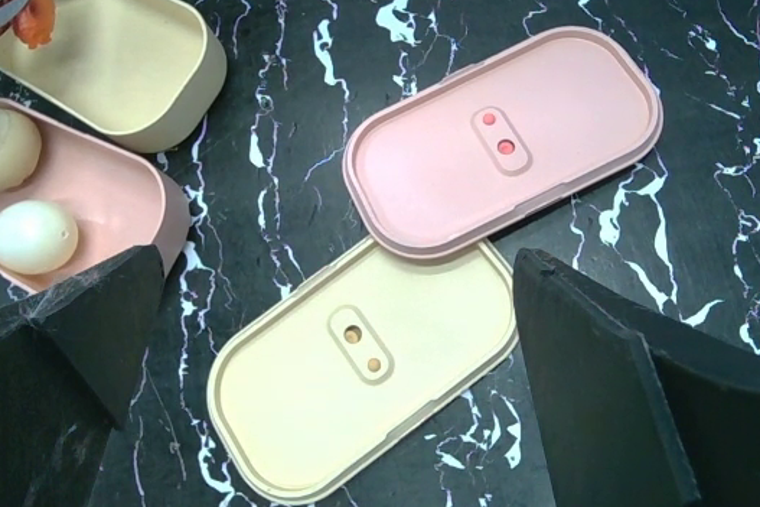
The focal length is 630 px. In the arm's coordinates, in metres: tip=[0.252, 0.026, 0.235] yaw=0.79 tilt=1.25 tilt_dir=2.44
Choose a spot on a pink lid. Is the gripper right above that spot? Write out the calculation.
Pink lid: pixel (540, 119)
Where the gripper would land: (441, 353)
Offset right in the picture ≈ 0.068 m
Offset up in the picture ≈ 0.133 m
Picture right, in the arm's axes = (cos(yaw), sin(yaw)) = (cos(0.79), sin(0.79)) = (0.704, 0.710)
Picture up, in the arm's axes = (-sin(yaw), cos(yaw)) = (-0.710, 0.704)
Move = offset right · picture right + offset up · picture up = 0.068 · (0.704, 0.710) + 0.133 · (-0.710, 0.704) = (-0.047, 0.142) m
Target = tip + move = (0.252, 0.026) + (-0.047, 0.142) = (0.205, 0.168) m
Distance to move = √((-0.047)² + 0.142²) = 0.150 m
Lined up (within 0.02 m)? 0.150 ≥ 0.02, so no
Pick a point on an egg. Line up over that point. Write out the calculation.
Egg: pixel (33, 230)
Where the gripper would land: (441, 353)
Offset right in the picture ≈ -0.240 m
Offset up in the picture ≈ 0.077 m
Picture right, in the arm's axes = (cos(yaw), sin(yaw)) = (cos(0.79), sin(0.79)) = (0.704, 0.710)
Picture up, in the arm's axes = (-sin(yaw), cos(yaw)) = (-0.710, 0.704)
Move = offset right · picture right + offset up · picture up = -0.240 · (0.704, 0.710) + 0.077 · (-0.710, 0.704) = (-0.224, -0.116) m
Target = tip + move = (0.252, 0.026) + (-0.224, -0.116) = (0.028, -0.090) m
Distance to move = √((-0.224)² + (-0.116)²) = 0.252 m
Already lined up (within 0.02 m)? 0.252 ≥ 0.02, so no
